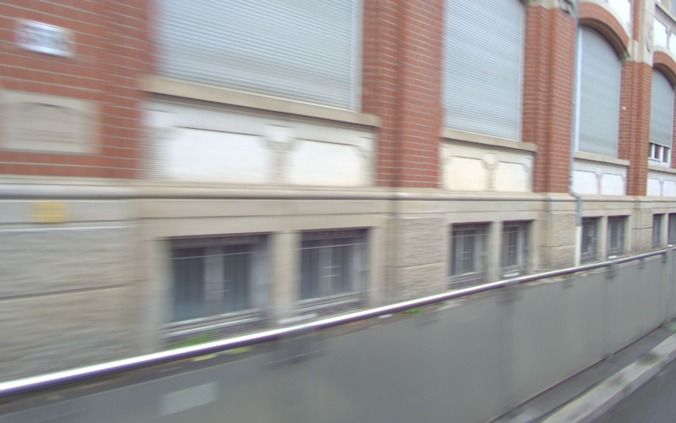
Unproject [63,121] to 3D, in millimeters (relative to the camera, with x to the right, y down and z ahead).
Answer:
(-1933, -617, 3195)

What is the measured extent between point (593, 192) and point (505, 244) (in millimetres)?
3407

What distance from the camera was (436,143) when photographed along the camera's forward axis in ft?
18.5

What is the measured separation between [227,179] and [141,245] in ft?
3.19

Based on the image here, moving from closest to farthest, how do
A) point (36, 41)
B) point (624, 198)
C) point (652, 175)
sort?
point (36, 41), point (624, 198), point (652, 175)

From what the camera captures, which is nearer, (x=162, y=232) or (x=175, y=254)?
(x=162, y=232)

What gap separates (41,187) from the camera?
10.1ft

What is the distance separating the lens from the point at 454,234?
243 inches

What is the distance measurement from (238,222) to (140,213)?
2.77 feet

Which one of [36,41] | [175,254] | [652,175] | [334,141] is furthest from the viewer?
[652,175]

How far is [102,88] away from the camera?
131 inches

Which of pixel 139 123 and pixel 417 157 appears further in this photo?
pixel 417 157

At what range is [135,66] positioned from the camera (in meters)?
3.57

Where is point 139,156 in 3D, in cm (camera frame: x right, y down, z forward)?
(-159, -43, 362)

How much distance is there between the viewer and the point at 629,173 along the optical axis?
33.7ft

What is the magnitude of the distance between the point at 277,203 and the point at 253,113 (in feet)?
2.84

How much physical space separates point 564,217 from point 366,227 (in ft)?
14.5

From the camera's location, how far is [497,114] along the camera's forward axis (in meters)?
7.13

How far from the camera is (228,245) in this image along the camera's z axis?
14.1 feet

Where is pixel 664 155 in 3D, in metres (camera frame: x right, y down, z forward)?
(9.76, -1.61, 12.58)

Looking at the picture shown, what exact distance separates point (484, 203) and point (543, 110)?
2406mm

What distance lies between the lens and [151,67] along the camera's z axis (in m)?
3.69

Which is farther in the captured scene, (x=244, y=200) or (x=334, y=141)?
(x=334, y=141)
